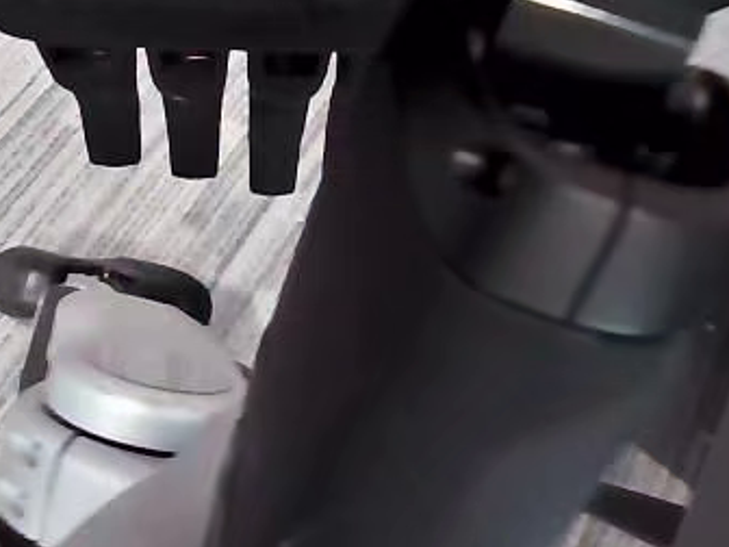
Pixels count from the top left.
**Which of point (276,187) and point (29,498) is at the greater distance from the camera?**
point (29,498)

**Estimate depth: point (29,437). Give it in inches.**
10.8

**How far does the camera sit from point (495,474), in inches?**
2.9

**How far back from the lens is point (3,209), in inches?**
21.8

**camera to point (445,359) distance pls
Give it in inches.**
2.6

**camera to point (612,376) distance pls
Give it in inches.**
2.6

